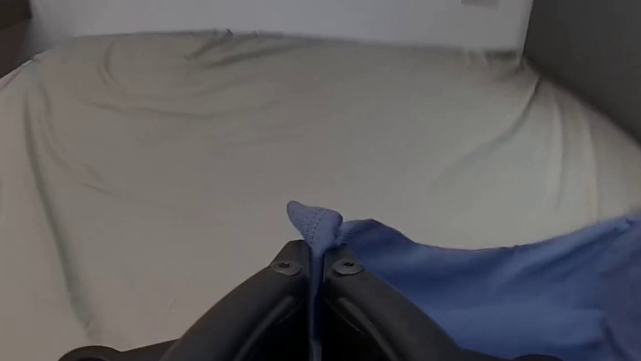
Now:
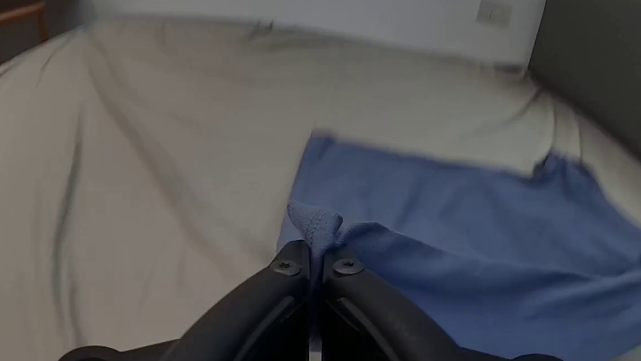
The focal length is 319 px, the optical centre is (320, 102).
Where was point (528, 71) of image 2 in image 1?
[524, 56]
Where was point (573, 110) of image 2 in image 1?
[579, 99]
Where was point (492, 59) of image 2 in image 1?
[482, 46]
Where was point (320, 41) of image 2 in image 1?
[283, 46]
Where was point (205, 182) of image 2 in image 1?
[112, 276]
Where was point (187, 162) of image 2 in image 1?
[96, 246]
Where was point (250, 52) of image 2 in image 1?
[198, 71]
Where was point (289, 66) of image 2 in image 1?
[240, 85]
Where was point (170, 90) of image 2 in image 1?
[97, 138]
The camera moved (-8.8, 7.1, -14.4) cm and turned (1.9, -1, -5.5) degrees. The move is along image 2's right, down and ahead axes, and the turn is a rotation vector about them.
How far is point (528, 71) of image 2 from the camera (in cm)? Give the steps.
In image 1: (524, 56)
Lens distortion: too large to triangulate
Depth by eye ≈ 132.0 cm
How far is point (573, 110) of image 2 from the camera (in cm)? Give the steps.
In image 1: (579, 99)
Lens distortion: too large to triangulate
Depth by eye ≈ 97.6 cm
